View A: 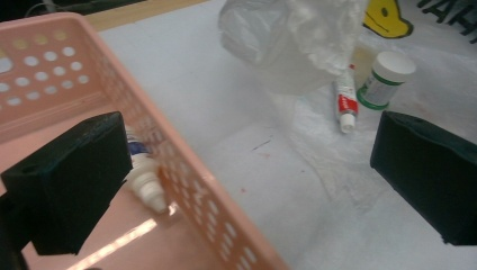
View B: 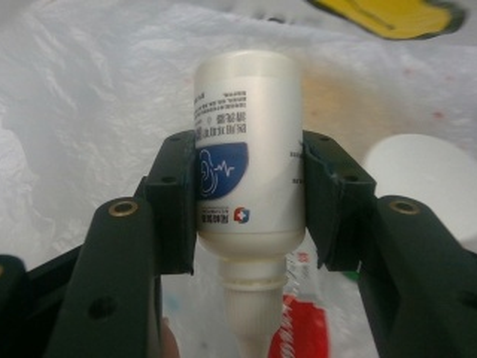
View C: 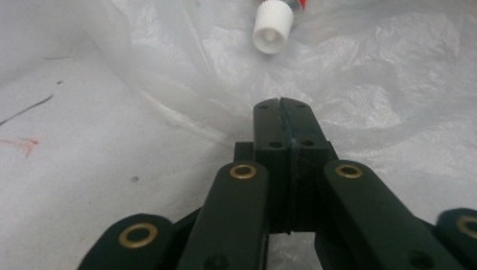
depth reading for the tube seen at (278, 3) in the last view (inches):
4.7
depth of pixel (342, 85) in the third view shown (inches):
4.8
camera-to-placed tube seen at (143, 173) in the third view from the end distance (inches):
7.2
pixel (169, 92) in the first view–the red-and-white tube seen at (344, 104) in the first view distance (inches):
7.7
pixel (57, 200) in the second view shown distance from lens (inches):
6.0
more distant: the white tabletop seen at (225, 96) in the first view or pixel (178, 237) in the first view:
white tabletop seen at (225, 96) in the first view
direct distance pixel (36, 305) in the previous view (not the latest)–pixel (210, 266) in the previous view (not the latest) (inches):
3.3
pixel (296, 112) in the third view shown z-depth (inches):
3.3
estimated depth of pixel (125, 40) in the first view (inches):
13.1
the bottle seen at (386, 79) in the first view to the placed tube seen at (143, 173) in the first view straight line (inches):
10.2
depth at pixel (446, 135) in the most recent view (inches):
4.5
